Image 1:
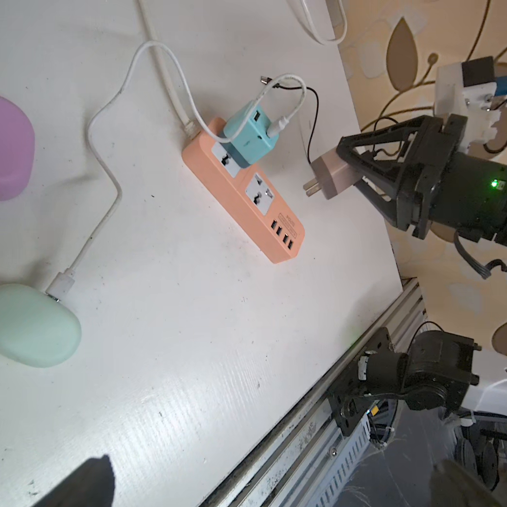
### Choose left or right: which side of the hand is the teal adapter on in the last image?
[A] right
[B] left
[B]

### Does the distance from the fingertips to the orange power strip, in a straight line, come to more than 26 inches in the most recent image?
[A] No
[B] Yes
[A]

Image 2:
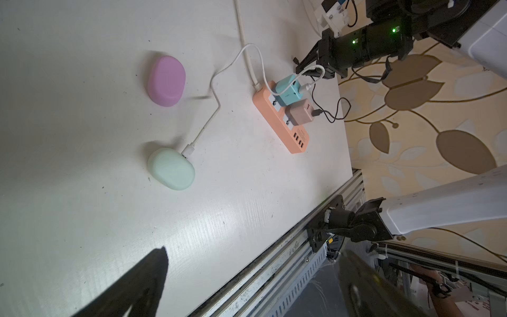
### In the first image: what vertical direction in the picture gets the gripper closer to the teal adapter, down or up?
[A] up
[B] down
[A]

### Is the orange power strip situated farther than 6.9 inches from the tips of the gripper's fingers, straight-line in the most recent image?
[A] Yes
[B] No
[A]

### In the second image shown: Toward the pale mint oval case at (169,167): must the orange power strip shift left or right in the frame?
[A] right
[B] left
[B]

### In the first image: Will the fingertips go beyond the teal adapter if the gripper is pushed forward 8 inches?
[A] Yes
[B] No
[B]

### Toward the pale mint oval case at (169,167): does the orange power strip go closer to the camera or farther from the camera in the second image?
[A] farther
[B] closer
[B]

